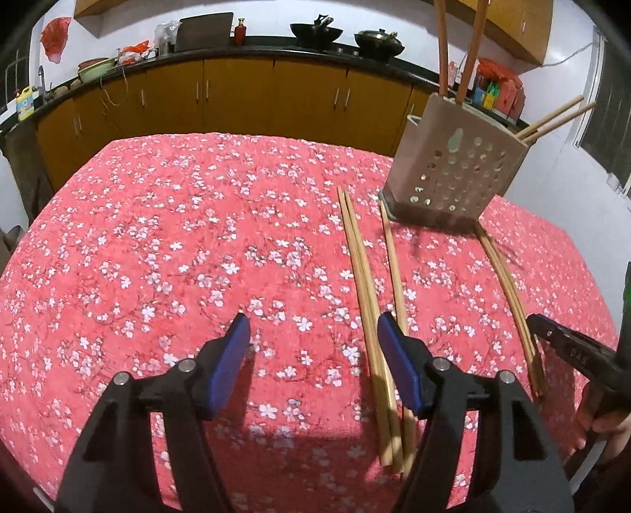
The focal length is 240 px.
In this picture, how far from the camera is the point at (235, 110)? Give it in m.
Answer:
It's roughly 1.103 m from the lens.
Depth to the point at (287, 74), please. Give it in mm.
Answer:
Its depth is about 977 mm.
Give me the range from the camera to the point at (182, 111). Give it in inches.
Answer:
Around 41.1 in.
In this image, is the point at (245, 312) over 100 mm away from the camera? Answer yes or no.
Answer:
Yes
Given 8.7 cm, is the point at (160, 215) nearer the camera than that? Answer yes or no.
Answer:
No
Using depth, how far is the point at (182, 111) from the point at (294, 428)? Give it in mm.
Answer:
I'd say 1510 mm.
